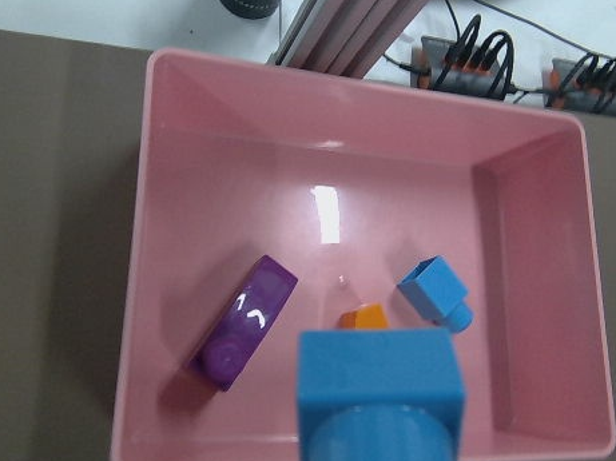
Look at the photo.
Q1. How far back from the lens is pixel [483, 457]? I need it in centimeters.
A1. 38.3 cm

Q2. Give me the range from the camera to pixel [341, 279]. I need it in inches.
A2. 19.2 in

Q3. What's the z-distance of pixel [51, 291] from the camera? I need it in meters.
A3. 0.423 m

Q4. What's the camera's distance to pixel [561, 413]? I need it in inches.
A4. 18.0 in

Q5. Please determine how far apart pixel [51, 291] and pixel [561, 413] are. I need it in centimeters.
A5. 37.5 cm

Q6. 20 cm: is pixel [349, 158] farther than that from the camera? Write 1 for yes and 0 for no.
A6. 1

